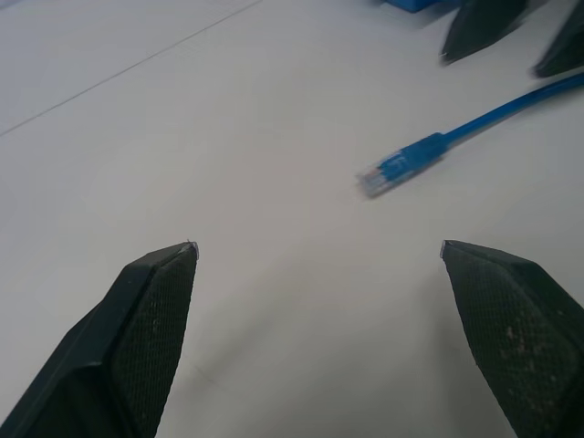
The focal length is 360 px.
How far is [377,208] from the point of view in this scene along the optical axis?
163 millimetres

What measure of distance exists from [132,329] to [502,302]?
0.071m

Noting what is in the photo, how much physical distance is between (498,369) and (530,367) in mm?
11

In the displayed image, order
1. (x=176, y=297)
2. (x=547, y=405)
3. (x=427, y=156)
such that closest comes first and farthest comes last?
(x=547, y=405) → (x=176, y=297) → (x=427, y=156)

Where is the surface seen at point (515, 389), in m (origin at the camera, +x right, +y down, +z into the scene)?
(0.043, 0.033, 0.069)

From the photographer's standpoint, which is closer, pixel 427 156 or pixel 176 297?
pixel 176 297

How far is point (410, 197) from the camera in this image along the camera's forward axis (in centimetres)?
16.3

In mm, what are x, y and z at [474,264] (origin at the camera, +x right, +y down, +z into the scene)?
(43, 10, 85)

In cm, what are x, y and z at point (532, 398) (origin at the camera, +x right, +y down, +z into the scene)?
(4.3, 3.2, 6.4)

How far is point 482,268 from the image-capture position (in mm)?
81

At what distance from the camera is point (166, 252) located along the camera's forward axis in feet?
0.293

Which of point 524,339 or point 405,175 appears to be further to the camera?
point 405,175

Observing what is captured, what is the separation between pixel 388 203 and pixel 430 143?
1.34 inches

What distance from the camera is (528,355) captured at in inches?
2.57

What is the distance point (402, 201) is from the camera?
0.163 meters

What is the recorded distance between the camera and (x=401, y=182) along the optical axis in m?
0.170

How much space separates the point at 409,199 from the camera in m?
0.163

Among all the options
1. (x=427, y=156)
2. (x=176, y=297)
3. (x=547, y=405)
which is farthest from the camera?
(x=427, y=156)

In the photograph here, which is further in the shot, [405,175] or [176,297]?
[405,175]

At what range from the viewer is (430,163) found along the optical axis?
172 mm

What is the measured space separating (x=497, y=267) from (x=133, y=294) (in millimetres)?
73

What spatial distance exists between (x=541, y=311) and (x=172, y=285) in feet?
0.239
